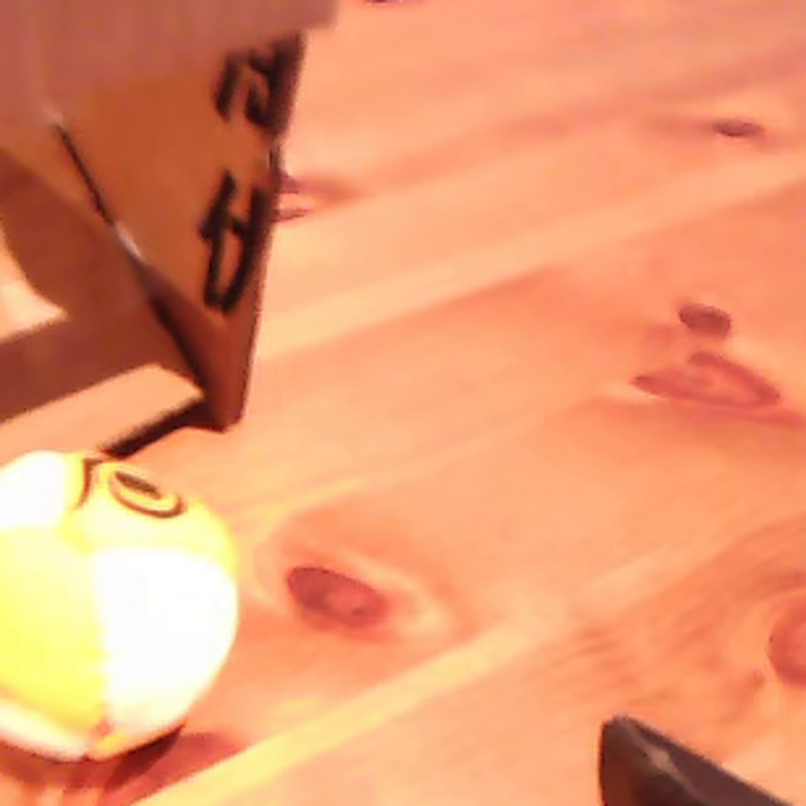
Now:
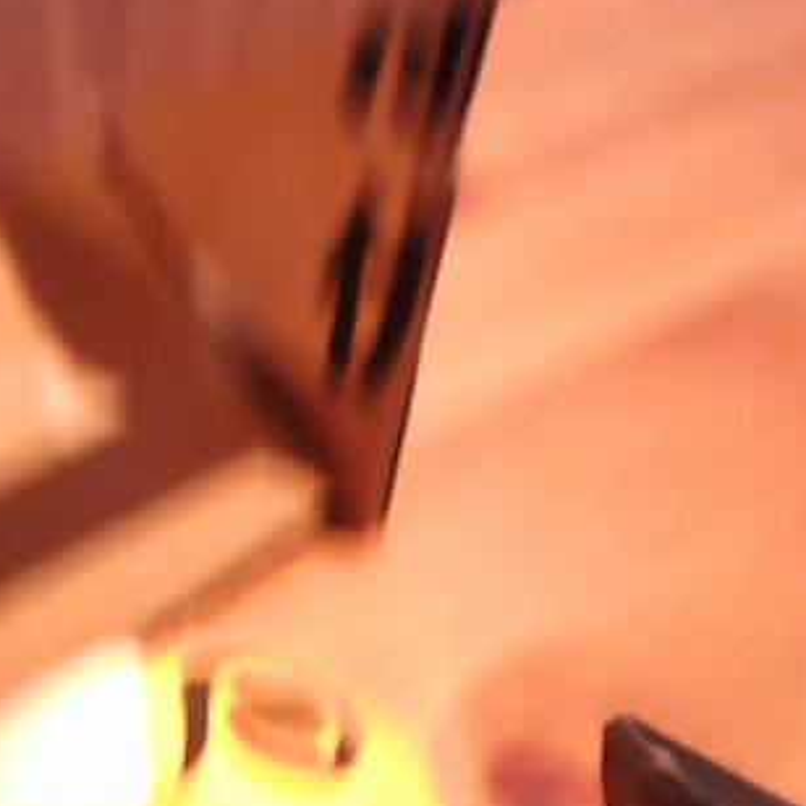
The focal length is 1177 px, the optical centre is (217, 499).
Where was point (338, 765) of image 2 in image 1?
[168, 516]
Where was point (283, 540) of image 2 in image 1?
[168, 415]
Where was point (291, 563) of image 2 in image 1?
[173, 431]
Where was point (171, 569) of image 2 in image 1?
[87, 432]
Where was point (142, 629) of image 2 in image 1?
hidden
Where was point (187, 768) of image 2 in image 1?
[79, 505]
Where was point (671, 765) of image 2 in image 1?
on the gripper
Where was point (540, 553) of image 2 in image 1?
[349, 441]
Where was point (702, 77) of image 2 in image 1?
[533, 111]
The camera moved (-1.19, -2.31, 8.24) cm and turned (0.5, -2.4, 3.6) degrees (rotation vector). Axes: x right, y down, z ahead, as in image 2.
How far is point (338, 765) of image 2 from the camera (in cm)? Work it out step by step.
In image 1: (168, 516)
Lens distortion: small
With the camera's turn undone = (168, 516) rotated by (-0.5, 2.4, -3.6) degrees = (219, 528)
Disparity in y = 528 - 765 = -237 px
Pixels from centre = 528 - 499 = 29 px
Depth = (focal length * move down - pixels from centre * move ahead) / disparity = (1177 * (-2.31) - 29 * 8.24) / (-237) = (-2718.87 - 238.96) / (-237) = -2957.83 / (-237) = 12.5 cm
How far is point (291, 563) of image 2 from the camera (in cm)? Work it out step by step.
In image 1: (173, 431)
Lens distortion: small
With the camera's turn undone = (173, 431) rotated by (-0.5, 2.4, -3.6) degrees = (218, 443)
Disparity in y = 443 - 563 = -120 px
Pixels from centre = 443 - 499 = -56 px
Depth = (focal length * move down - pixels from centre * move ahead) / disparity = (1177 * (-2.31) - (-56) * 8.24) / (-120) = (-2718.87 - (-461.44)) / (-120) = -2257.43 / (-120) = 18.8 cm
